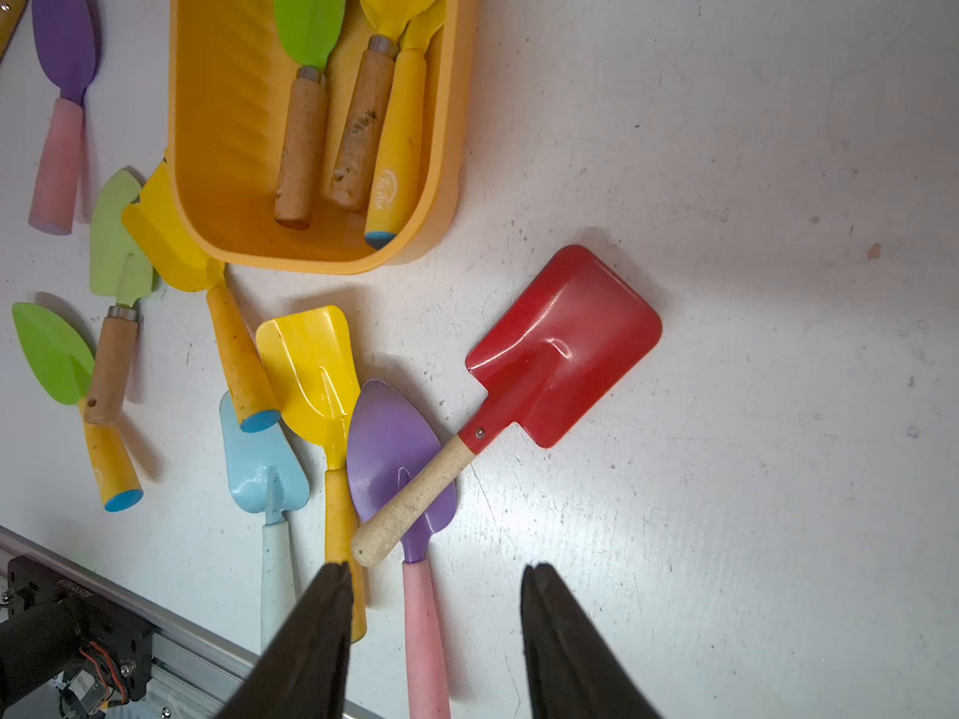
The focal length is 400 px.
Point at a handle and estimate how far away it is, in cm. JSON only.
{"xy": [58, 173], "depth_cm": 32.1}
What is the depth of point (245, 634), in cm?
32.7
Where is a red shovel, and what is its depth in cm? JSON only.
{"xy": [578, 328], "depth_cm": 21.3}
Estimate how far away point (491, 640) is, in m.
0.259
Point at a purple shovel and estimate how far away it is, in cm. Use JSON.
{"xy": [394, 443], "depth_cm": 25.6}
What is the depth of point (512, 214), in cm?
23.3
